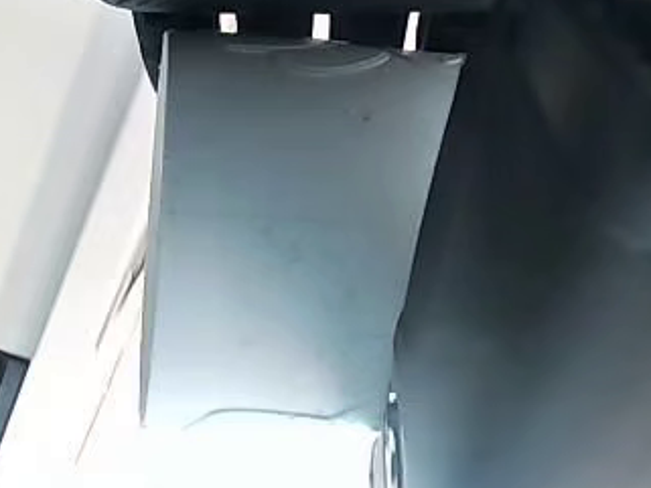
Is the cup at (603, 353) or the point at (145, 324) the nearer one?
The cup at (603, 353)

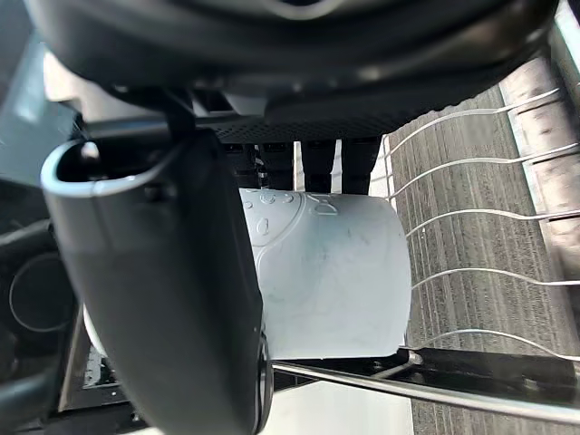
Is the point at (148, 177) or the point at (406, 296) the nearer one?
The point at (148, 177)

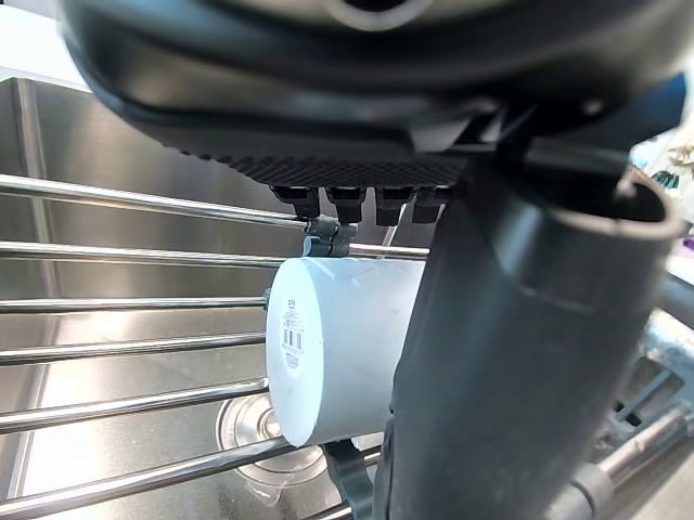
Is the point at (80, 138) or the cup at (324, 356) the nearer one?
The cup at (324, 356)

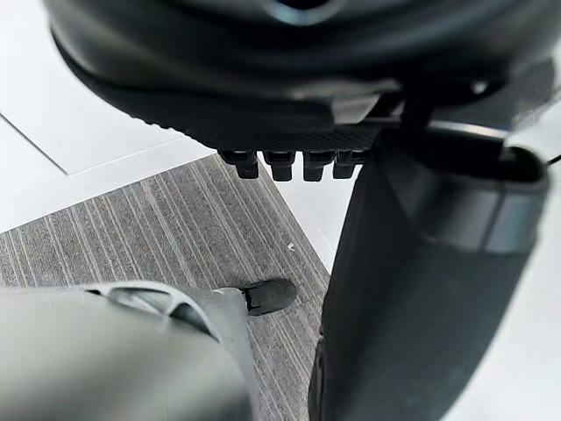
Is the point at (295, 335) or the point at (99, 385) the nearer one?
The point at (99, 385)

